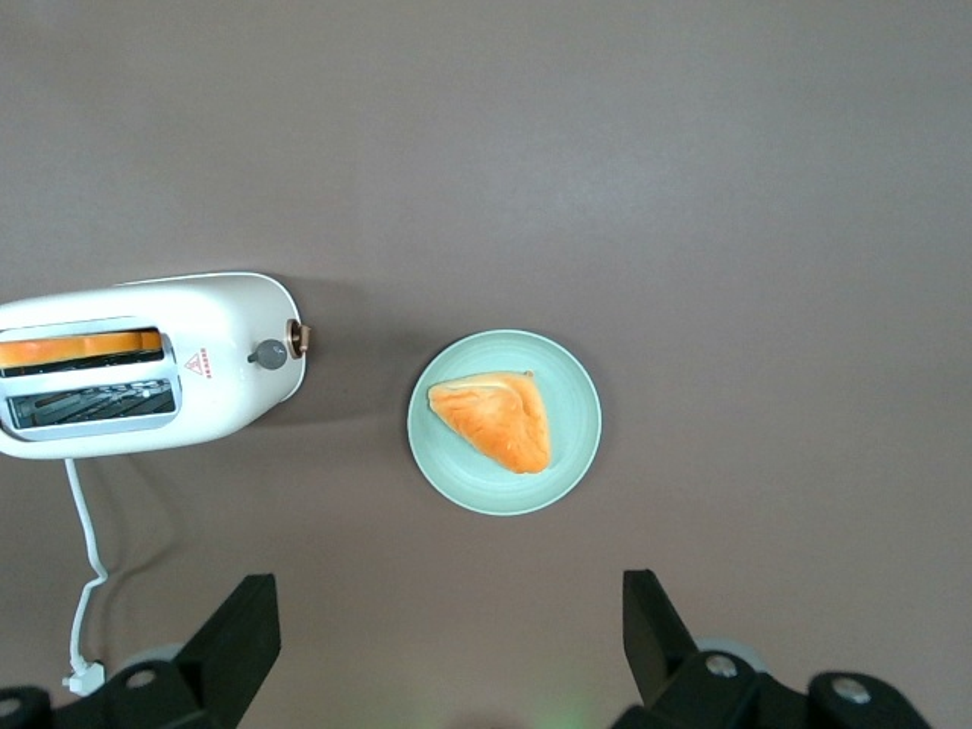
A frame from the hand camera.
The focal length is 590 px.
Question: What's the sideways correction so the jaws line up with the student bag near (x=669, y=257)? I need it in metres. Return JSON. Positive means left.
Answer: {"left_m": null}

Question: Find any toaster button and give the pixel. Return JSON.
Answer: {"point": [269, 354]}

